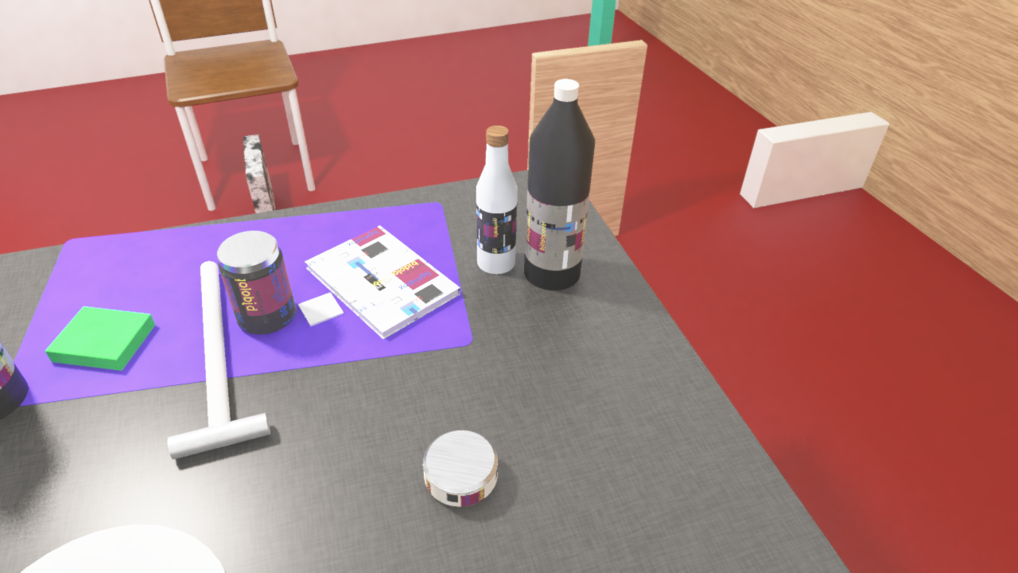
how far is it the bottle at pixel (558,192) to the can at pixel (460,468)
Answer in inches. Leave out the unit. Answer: 15.2
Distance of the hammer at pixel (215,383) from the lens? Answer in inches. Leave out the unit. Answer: 34.7
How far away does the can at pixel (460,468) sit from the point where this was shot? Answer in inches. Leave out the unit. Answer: 30.9
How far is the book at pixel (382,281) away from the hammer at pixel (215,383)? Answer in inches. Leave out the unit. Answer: 10.9
